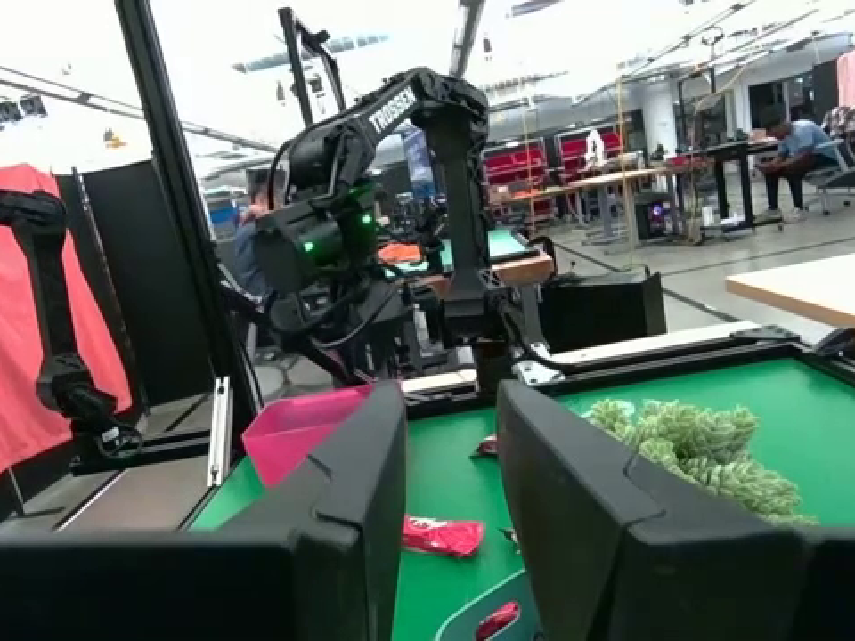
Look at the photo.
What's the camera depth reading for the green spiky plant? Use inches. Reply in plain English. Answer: As far as I can tell, the green spiky plant is 12 in from the camera.
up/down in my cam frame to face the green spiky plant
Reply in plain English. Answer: To point straight at the green spiky plant, the robot's hand shifts in its camera picture down.
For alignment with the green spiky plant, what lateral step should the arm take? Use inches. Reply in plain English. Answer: Relative to the jaws, the side-to-side position of the green spiky plant is 6 in right.
